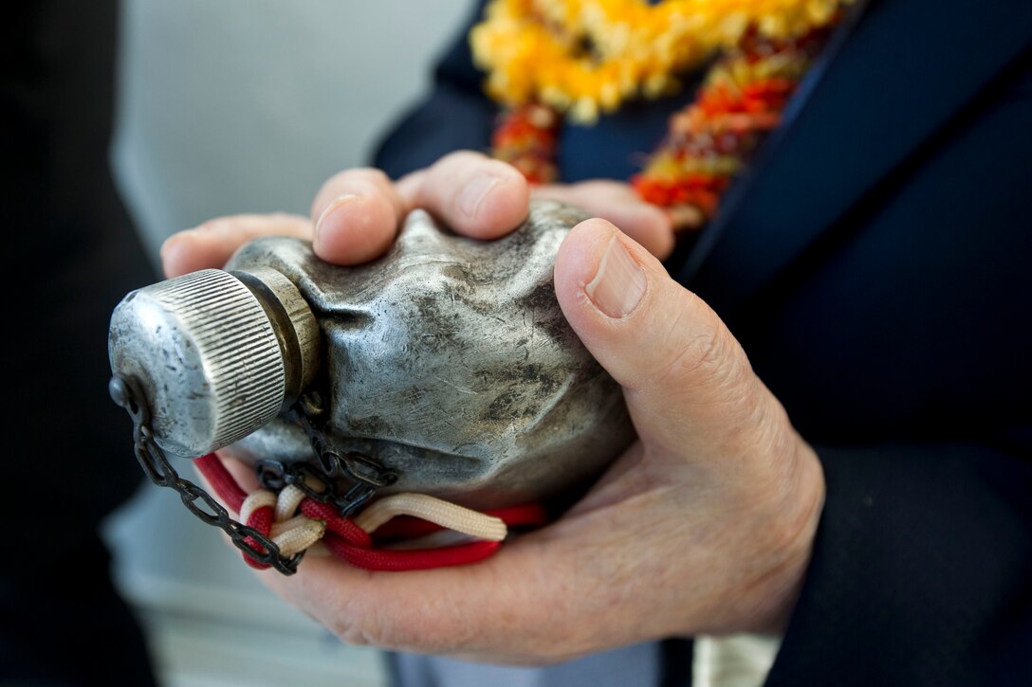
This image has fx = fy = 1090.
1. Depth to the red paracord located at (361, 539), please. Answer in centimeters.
Maybe 25.0 centimeters.
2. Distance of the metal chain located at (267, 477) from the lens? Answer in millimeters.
The camera is 250 millimeters from the metal chain located at (267, 477).
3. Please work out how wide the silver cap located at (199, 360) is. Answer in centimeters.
I'd estimate 3.4 centimeters.
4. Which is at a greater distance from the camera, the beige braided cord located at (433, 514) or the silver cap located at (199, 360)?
The beige braided cord is further.
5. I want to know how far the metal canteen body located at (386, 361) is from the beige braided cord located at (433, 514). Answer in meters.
About 0.040 meters.
